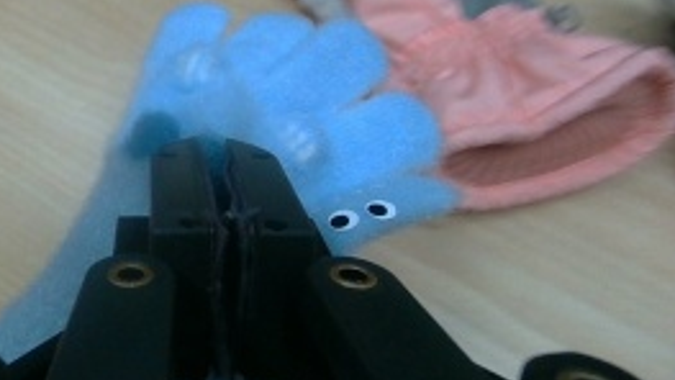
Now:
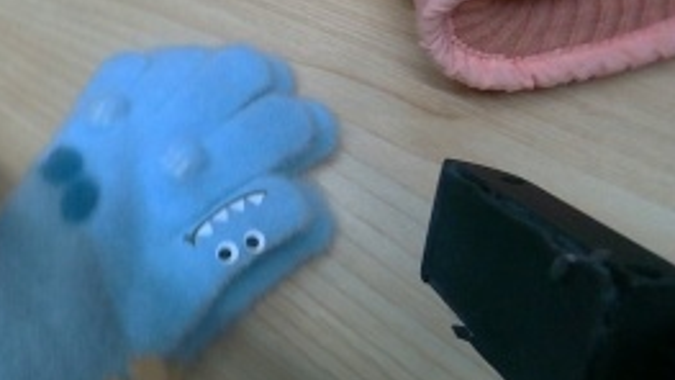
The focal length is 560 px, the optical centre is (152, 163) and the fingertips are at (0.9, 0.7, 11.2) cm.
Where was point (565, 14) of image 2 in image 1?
[517, 158]
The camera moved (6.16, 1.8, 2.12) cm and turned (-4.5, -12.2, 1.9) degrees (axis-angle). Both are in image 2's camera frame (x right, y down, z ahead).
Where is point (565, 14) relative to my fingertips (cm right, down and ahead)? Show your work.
In image 1: (517, 158)
Lens distortion: small
Corrected for the turn = (517, 158) rotated by (4.5, 12.2, -1.9) degrees = (719, 92)
Shift in x = 719 − 565 = 154 px
Pixels from centre = 719 − 152 = 567 px
Depth = (focal length × move right − pixels from centre × move ahead) ÷ shift = (560 × 6.16 − 567 × 2.12) ÷ 154 = (3449.6 − 1202.04) ÷ 154 = 2247.56 ÷ 154 = 14.6 cm
Right of the camera = (x − centre x) × depth ÷ focal length = (565 − 152) × 14.6 ÷ 560 = 10.8 cm
Down from the camera = (y − centre y) × depth ÷ focal length = (14 − 163) × 14.6 ÷ 560 = -3.9 cm
Offset = (right, down, depth) − fingertips = (10.8, -3.9, 14.6) − (0.9, 0.7, 11.2) = (9.9, -4.6, 3.4) cm
Between the fingers? no
